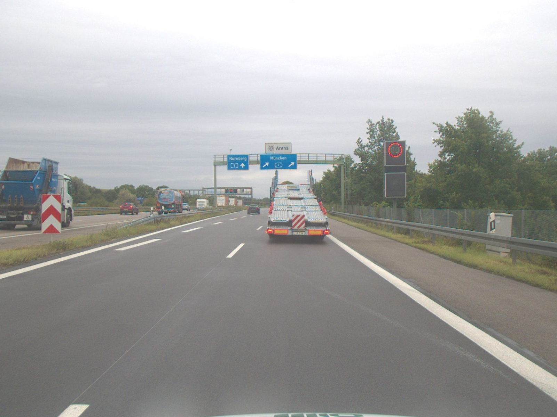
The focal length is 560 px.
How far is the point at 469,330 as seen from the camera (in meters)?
6.99

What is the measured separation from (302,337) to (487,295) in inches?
183

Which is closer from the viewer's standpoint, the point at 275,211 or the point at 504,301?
the point at 504,301

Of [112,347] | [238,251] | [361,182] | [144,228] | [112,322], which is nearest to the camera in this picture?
[112,347]

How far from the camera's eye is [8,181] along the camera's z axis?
1128 inches

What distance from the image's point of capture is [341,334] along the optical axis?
22.1ft

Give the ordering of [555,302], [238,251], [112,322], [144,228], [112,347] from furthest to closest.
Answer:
[144,228]
[238,251]
[555,302]
[112,322]
[112,347]

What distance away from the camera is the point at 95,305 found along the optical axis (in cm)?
849

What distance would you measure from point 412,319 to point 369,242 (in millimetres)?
16374

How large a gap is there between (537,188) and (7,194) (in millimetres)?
40469

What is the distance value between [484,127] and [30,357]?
1882 inches

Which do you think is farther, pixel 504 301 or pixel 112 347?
pixel 504 301

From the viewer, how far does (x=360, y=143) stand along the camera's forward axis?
226 feet

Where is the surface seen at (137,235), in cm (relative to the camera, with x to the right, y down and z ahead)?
(-669, 122, 2680)

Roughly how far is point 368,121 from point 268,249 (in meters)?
52.0

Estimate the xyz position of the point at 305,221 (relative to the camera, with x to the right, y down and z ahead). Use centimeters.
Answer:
(106, 47, 2166)

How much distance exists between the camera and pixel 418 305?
8.85 m

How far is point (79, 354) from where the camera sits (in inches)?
229

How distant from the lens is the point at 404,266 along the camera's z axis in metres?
14.6

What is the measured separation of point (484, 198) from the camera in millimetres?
46897

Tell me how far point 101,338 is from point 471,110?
148ft

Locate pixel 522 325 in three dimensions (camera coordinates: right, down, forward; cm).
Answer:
(326, 149, 746)

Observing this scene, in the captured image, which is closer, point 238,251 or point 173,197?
point 238,251
